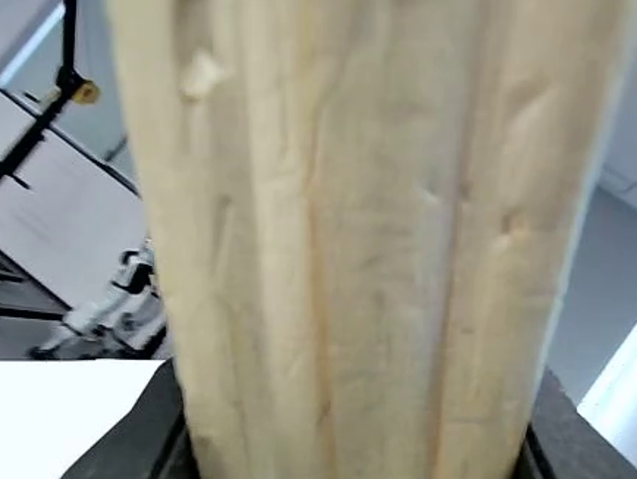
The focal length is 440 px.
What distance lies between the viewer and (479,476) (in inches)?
2.18

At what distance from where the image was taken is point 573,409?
0.062 meters

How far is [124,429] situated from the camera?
0.206 feet

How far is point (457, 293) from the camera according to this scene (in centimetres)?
5.0

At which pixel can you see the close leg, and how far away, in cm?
(379, 257), 4.9 cm

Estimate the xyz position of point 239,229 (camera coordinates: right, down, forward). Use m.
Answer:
(-0.009, -0.001, 0.051)

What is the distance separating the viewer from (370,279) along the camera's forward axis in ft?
0.165

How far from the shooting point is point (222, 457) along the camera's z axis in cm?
6.0

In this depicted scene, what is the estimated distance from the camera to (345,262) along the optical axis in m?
0.050

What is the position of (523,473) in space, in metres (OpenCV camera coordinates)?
(0.027, 0.031, 0.054)

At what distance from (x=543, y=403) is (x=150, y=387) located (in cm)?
6.1

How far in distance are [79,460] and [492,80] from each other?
6.7 centimetres

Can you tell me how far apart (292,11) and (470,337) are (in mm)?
38

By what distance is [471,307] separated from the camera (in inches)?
1.98

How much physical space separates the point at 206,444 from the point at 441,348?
0.113 ft
